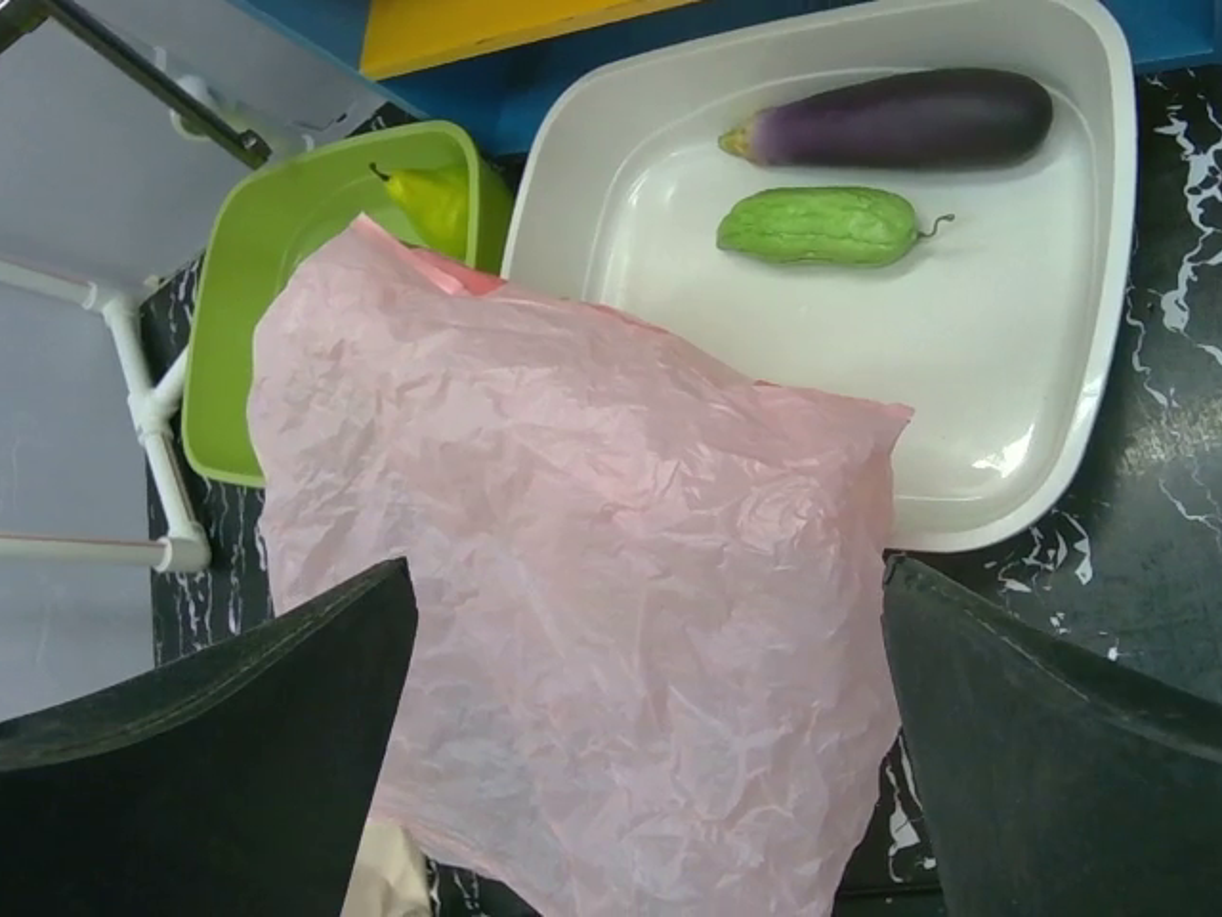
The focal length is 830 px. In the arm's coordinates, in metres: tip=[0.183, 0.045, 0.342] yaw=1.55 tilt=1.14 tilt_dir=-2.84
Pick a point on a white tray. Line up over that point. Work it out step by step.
White tray: at (967, 333)
Spot straight below the gripper: (1010, 590)
Gap right in the image ≈ -0.011 m
Gap up in the image ≈ 0.139 m
Image right, in the arm's axes = (cos(yaw), sin(yaw)) = (cos(1.55), sin(1.55)) = (0.021, 1.000)
Image up, in the arm's axes = (-sin(yaw), cos(yaw)) = (-1.000, 0.021)
Move = gap right * image right + gap up * image up = -0.011 * (0.021, 1.000) + 0.139 * (-1.000, 0.021) = (-0.139, -0.008) m
New position = tip + move = (0.183, 0.045) + (-0.139, -0.008) = (0.044, 0.037) m
Distance to move = sqrt((-0.139)^2 + (-0.008)^2) = 0.139 m
Lined up before the move (within 0.02 m)? 0.139 >= 0.02, so no
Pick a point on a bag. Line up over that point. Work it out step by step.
Bag: at (629, 501)
Spot straight below the gripper: (1010, 590)
Gap right in the image ≈ -0.092 m
Gap up in the image ≈ 0.032 m
Image right, in the arm's axes = (cos(yaw), sin(yaw)) = (cos(1.55), sin(1.55)) = (0.021, 1.000)
Image up, in the arm's axes = (-sin(yaw), cos(yaw)) = (-1.000, 0.021)
Move = gap right * image right + gap up * image up = -0.092 * (0.021, 1.000) + 0.032 * (-1.000, 0.021) = (-0.034, -0.091) m
New position = tip + move = (0.183, 0.045) + (-0.034, -0.091) = (0.149, -0.046) m
Distance to move = sqrt((-0.034)^2 + (-0.091)^2) = 0.097 m
Lined up before the move (within 0.02 m)? 0.097 >= 0.02, so no
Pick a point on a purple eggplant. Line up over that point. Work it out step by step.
Purple eggplant: at (967, 115)
Spot straight below the gripper: (1010, 590)
Gap right in the image ≈ 0.006 m (measured in the arm's xy plane; from this camera angle, the point appears left of the landing spot)
Gap up in the image ≈ 0.242 m
Image right, in the arm's axes = (cos(yaw), sin(yaw)) = (cos(1.55), sin(1.55)) = (0.021, 1.000)
Image up, in the arm's axes = (-sin(yaw), cos(yaw)) = (-1.000, 0.021)
Move = gap right * image right + gap up * image up = 0.006 * (0.021, 1.000) + 0.242 * (-1.000, 0.021) = (-0.242, 0.011) m
New position = tip + move = (0.183, 0.045) + (-0.242, 0.011) = (-0.059, 0.056) m
Distance to move = sqrt((-0.242)^2 + 0.011^2) = 0.242 m
Lined up before the move (within 0.02 m)? 0.242 >= 0.02, so no
